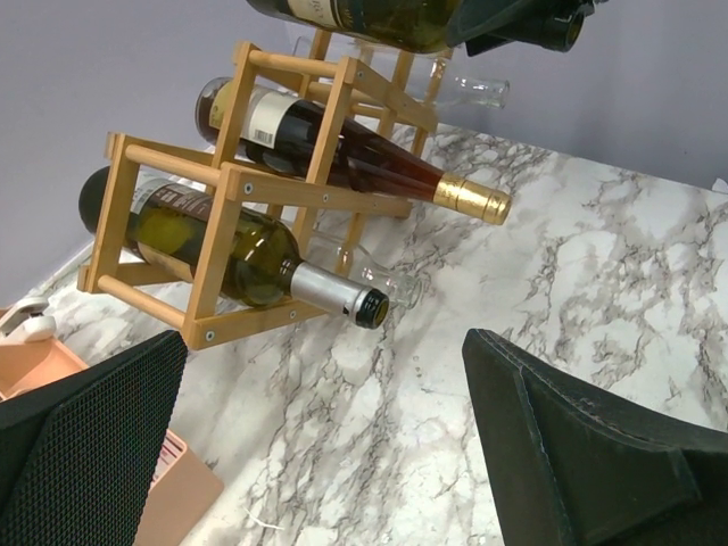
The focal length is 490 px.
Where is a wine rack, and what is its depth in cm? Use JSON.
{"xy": [364, 93], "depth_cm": 43.2}
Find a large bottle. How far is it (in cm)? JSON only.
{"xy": [404, 23], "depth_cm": 35.3}
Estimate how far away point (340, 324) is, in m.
0.521
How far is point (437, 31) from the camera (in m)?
0.350
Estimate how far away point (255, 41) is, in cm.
78.2
